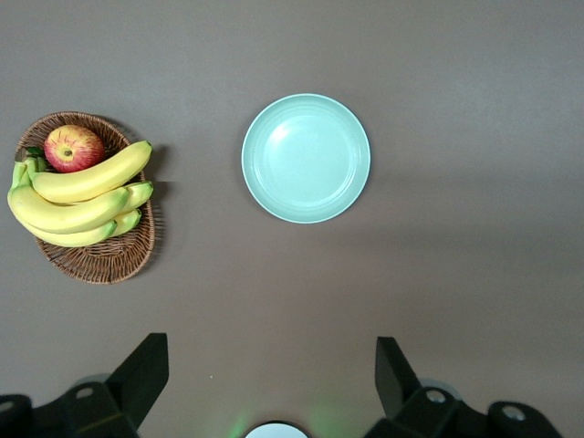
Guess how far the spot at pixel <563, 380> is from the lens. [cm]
65.1
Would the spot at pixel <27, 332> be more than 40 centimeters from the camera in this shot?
Yes.
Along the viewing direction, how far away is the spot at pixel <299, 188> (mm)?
572
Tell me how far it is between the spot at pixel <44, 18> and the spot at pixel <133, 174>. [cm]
27.1
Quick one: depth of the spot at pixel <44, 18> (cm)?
52.6
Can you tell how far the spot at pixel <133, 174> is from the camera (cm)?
52.2
